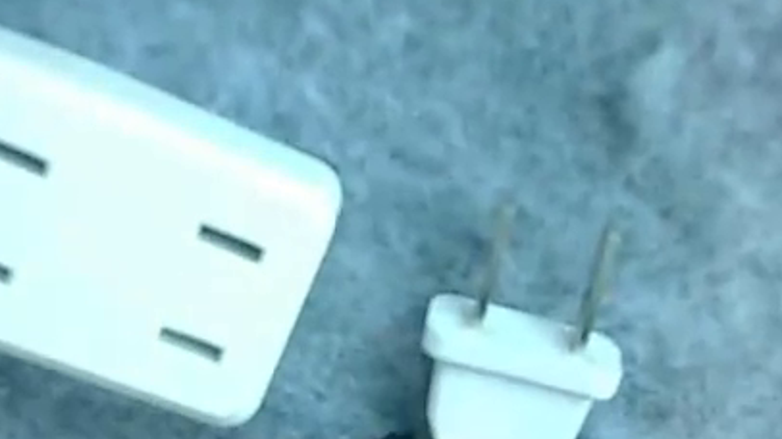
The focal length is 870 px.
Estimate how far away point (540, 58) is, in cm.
9.9
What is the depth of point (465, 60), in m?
0.10
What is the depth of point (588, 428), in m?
0.12
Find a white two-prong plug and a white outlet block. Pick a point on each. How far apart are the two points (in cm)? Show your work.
White two-prong plug: at (507, 395), depth ≈ 10.1 cm
White outlet block: at (76, 214), depth ≈ 8.8 cm
Offset in the image plane ≈ 4.8 cm
Depth offset = 10.1 - 8.8 = 1.3 cm
Distance = sqrt(offset in the image plane^2 + depth offset^2) = sqrt(4.8^2 + 1.3^2) = 5.0 cm
